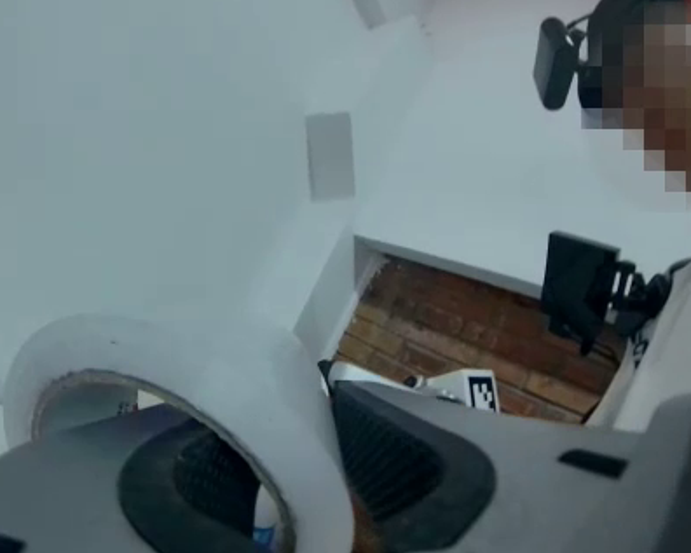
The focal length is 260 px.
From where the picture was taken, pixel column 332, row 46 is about 61.6 centimeters away.
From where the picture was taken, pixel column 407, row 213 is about 65.3 centimeters away.
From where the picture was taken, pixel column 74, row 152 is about 26.4 centimeters away.
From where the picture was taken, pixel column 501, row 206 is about 55.9 centimeters away.
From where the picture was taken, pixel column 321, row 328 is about 72.2 centimeters away.
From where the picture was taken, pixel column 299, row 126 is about 62.7 centimeters away.
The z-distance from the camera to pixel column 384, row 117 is 66.4 centimeters.
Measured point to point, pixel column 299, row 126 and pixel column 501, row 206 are 53.9 centimeters apart.
